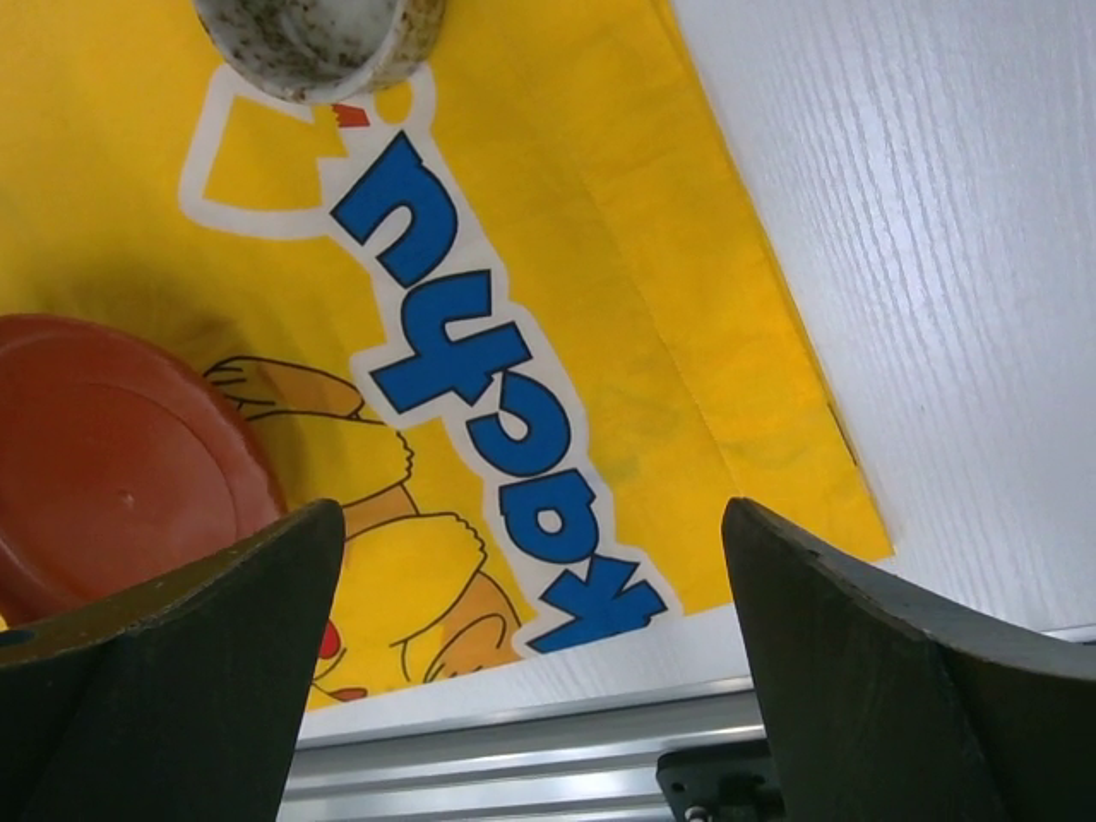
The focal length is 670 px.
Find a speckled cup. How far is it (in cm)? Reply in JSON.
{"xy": [302, 50], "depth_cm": 23.0}
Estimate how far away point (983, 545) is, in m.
0.258
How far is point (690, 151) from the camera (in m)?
0.220
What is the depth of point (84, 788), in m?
0.066
